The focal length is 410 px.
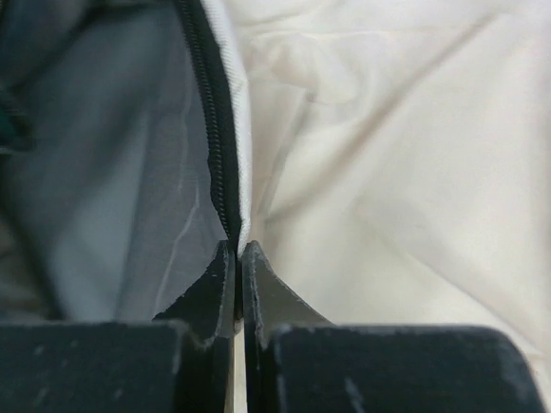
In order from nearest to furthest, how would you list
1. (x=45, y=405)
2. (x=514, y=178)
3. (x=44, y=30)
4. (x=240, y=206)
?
(x=45, y=405), (x=240, y=206), (x=44, y=30), (x=514, y=178)

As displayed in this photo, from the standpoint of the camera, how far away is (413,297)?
0.756ft

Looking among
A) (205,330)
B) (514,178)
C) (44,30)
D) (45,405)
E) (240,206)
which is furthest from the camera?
(514,178)

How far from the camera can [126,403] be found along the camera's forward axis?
0.03 m

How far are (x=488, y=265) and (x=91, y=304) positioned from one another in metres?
0.23

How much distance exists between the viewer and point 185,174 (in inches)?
9.68

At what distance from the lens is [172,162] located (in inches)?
9.76

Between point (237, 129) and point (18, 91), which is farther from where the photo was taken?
point (18, 91)

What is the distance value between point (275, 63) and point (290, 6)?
4.2 cm

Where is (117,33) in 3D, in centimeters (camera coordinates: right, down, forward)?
(-10.2, -11.2, 25.7)

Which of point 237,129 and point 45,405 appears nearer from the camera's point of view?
point 45,405

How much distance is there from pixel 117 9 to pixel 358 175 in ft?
0.61

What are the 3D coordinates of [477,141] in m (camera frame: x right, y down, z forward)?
(0.120, -0.039, 0.253)

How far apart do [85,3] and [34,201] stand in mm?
127

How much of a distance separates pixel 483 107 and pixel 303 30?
122 millimetres

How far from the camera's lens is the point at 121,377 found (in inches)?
1.23

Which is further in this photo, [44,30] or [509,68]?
[509,68]

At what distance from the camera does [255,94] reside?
25.6cm

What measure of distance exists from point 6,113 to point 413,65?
232 mm

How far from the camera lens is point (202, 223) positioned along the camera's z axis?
239mm

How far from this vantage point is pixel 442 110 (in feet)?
0.82

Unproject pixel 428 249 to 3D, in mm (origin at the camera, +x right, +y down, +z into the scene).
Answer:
(86, 24, 239)

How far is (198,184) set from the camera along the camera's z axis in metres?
0.24
